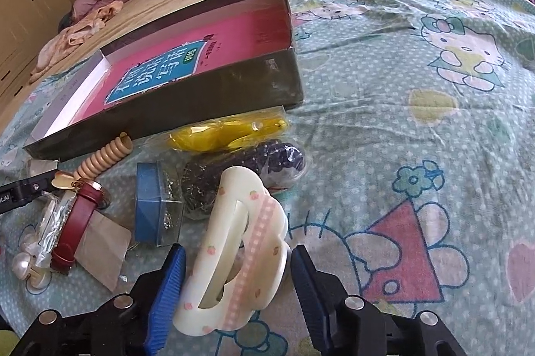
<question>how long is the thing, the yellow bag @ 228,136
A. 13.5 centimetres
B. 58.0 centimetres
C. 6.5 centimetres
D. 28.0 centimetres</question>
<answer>C</answer>
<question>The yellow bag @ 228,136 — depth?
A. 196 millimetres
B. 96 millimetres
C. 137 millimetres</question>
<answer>C</answer>
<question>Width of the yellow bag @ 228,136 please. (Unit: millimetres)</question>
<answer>18 millimetres.</answer>
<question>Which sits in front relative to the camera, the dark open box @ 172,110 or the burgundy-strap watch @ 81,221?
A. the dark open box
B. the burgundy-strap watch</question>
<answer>B</answer>
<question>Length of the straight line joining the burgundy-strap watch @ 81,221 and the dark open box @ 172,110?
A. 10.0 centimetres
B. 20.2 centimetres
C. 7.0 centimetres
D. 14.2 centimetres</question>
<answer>A</answer>
